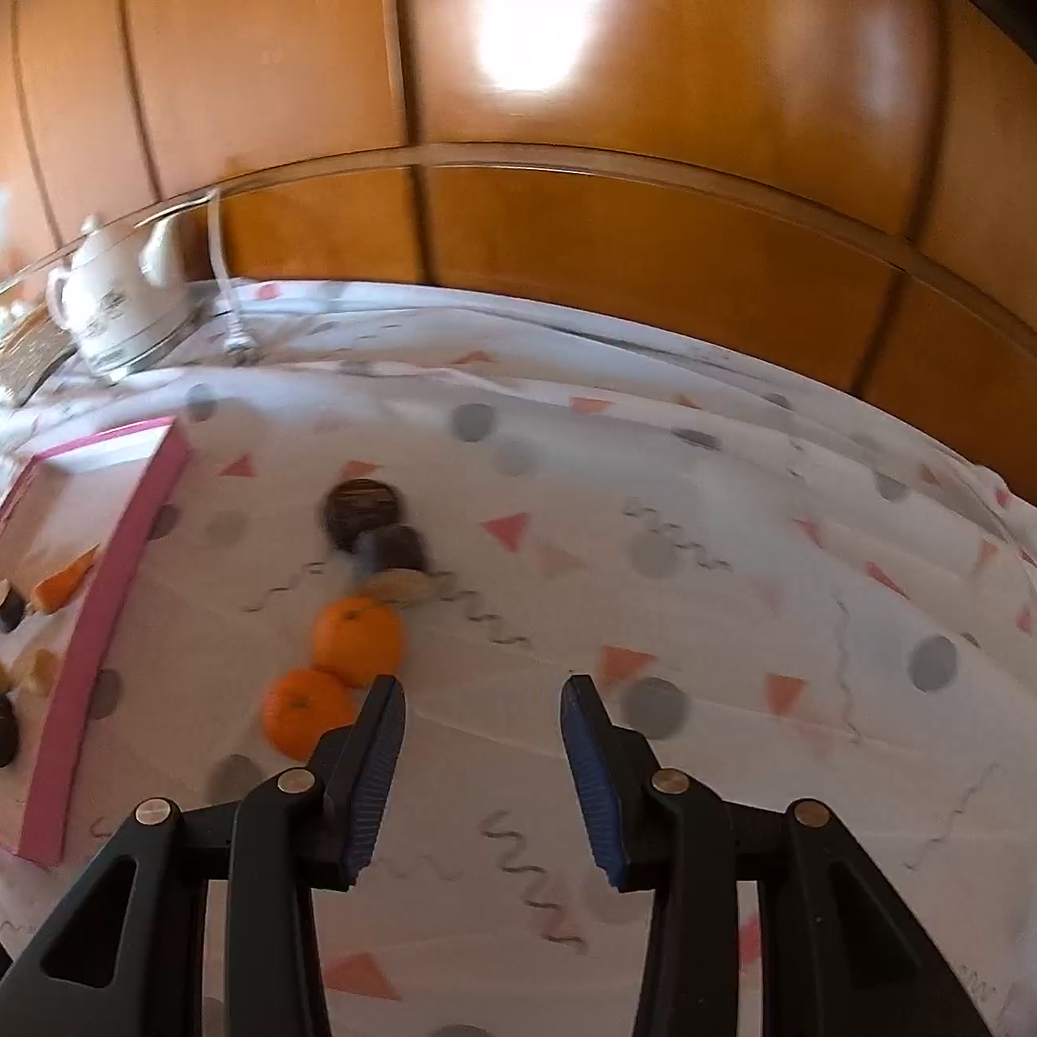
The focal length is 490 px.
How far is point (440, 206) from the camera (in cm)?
33.8
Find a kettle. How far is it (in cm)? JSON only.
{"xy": [122, 300], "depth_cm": 35.8}
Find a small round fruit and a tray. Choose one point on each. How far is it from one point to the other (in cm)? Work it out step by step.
Small round fruit: at (356, 639), depth: about 19.4 cm
Tray: at (122, 473), depth: about 30.3 cm
Offset across the image: about 24.7 cm
Depth offset = 30.3 - 19.4 = 10.9 cm
Straight-line distance = sqrt(offset across the image^2 + depth offset^2) = sqrt(24.7^2 + 10.9^2) = 27.0 cm
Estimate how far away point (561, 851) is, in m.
0.167
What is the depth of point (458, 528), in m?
0.267
